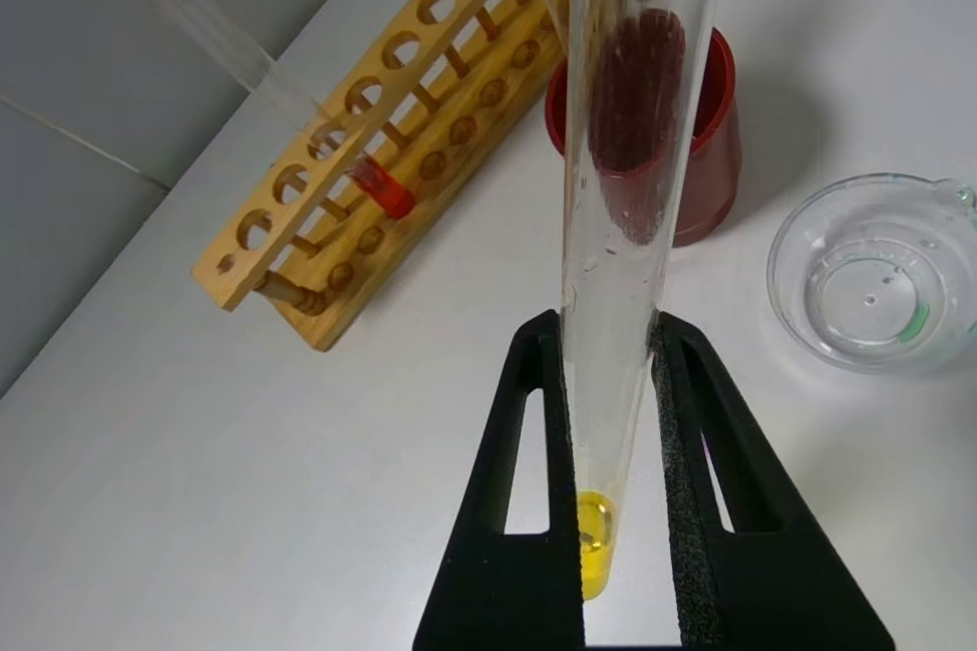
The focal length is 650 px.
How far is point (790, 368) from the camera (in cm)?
31.1
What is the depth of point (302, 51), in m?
0.49
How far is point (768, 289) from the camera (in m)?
0.32
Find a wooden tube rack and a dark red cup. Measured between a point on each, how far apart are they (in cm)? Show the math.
Wooden tube rack: at (435, 93), depth: about 41.1 cm
Dark red cup: at (716, 131), depth: about 26.2 cm
Difference across the image: about 16.1 cm
Depth difference = 41.1 - 26.2 = 14.9 cm
Total distance = sqrt(difference across the image^2 + depth difference^2) = sqrt(16.1^2 + 14.9^2) = 21.9 cm
